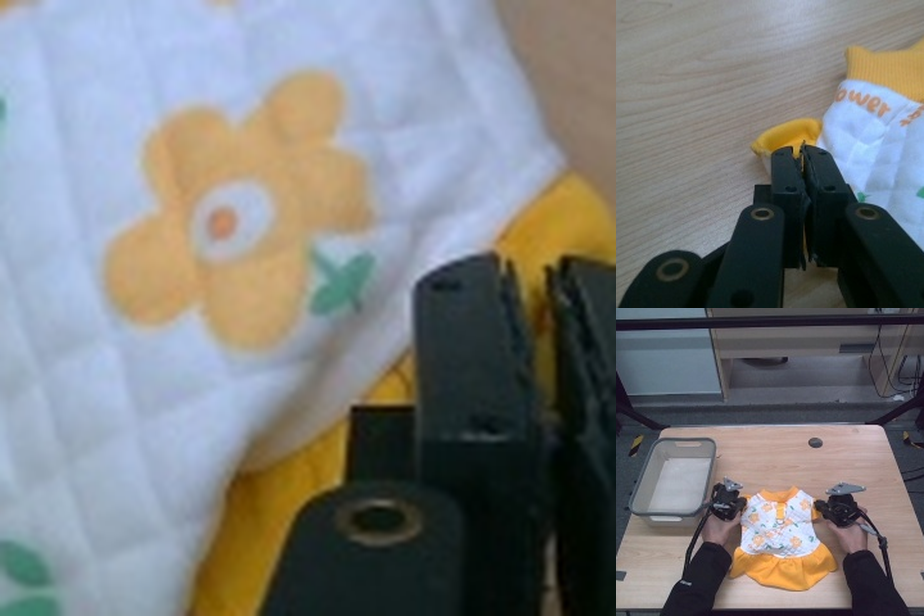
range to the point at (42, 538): 0.103 m.
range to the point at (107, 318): 0.105 m.
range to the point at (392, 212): 0.105 m.
